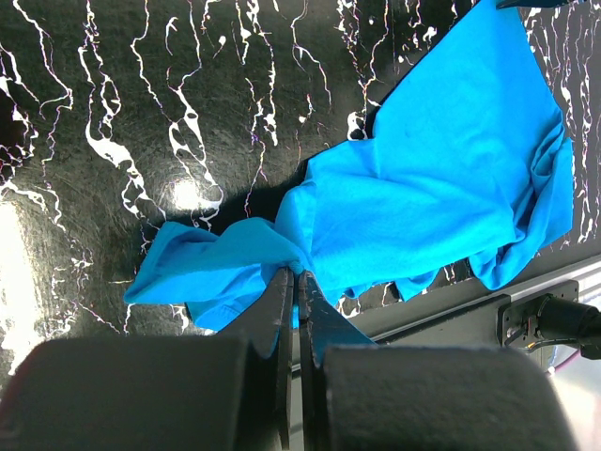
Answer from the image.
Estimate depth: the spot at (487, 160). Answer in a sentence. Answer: It's roughly 448 mm from the lens.
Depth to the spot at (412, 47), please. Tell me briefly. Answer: 381 mm.
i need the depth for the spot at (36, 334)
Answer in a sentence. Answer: The depth is 245 mm.
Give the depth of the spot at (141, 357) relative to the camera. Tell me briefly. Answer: Estimated at 33 mm.
